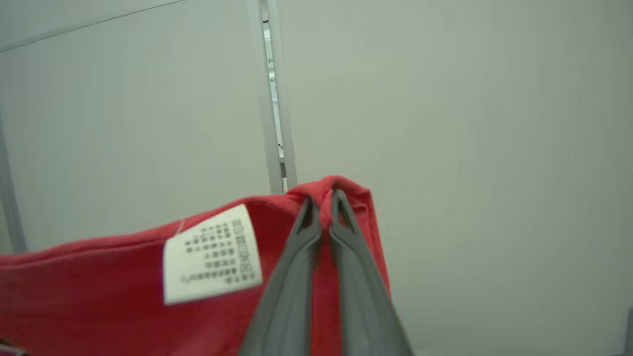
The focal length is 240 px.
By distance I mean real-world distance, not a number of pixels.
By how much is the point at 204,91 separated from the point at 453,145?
0.715m

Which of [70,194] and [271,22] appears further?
[70,194]

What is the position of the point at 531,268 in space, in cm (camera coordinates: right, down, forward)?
(61.1, 26.1, 66.9)

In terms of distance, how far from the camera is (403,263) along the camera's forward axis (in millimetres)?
706

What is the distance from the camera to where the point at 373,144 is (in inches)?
26.86

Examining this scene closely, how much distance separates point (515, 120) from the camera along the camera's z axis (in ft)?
2.084

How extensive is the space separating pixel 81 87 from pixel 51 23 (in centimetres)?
23.9

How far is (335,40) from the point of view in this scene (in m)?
0.660

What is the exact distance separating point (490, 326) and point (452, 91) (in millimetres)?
684

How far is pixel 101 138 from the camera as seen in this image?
0.748 m

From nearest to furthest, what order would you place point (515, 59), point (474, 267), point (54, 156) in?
point (515, 59) → point (474, 267) → point (54, 156)

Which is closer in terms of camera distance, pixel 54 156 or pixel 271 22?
pixel 271 22

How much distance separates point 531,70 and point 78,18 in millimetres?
1317

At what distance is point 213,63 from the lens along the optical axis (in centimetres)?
68.9

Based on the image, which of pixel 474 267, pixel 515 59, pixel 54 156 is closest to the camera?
pixel 515 59

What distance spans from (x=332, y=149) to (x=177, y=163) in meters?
0.468

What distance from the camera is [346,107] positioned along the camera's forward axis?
67.7 centimetres

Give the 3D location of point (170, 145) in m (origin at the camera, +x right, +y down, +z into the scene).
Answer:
(-0.436, -0.095, 0.730)

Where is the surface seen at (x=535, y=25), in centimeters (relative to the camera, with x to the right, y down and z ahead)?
(56.8, -38.9, 59.8)

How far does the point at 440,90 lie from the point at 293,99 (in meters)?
0.398

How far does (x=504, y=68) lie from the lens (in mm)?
621

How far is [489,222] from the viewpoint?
0.670 meters

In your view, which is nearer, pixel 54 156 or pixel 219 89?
pixel 219 89
